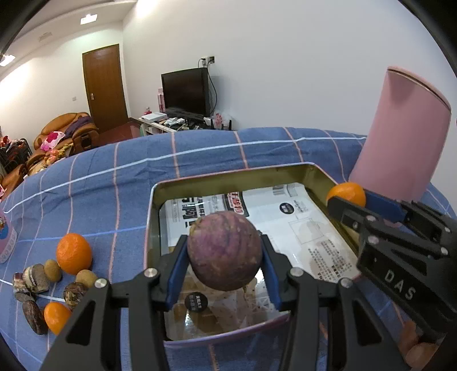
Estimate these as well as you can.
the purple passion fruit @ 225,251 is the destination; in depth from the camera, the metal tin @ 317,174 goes closer
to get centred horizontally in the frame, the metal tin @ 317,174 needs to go left.
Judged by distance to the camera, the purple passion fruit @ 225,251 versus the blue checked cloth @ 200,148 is closer.
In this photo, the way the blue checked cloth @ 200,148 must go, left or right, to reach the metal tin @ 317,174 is right.
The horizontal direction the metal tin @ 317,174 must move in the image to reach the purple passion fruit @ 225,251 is left.
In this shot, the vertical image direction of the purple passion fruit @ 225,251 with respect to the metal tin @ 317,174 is down.
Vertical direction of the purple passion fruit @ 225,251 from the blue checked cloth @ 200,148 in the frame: down
